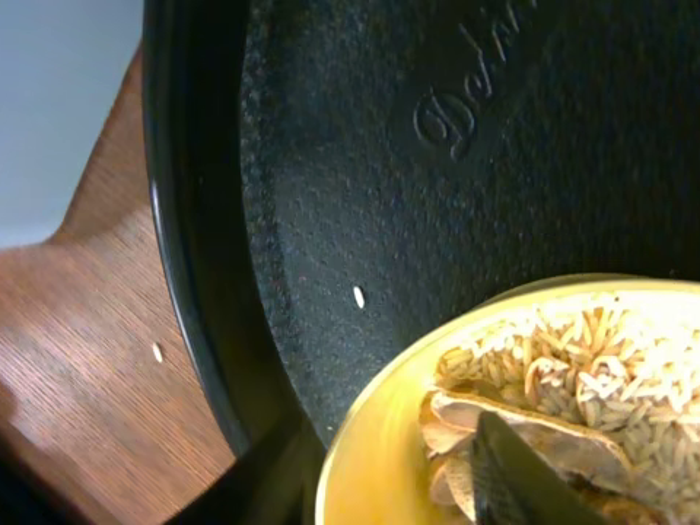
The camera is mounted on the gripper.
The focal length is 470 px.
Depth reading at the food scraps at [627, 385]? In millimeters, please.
~95 mm

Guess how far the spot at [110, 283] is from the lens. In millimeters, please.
~179 mm

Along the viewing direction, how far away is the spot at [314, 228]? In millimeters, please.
~140 mm

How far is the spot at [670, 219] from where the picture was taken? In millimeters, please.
~107 mm

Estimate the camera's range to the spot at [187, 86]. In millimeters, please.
~128 mm

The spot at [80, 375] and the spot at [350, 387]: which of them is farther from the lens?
the spot at [80, 375]

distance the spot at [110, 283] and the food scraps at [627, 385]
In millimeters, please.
~169 mm

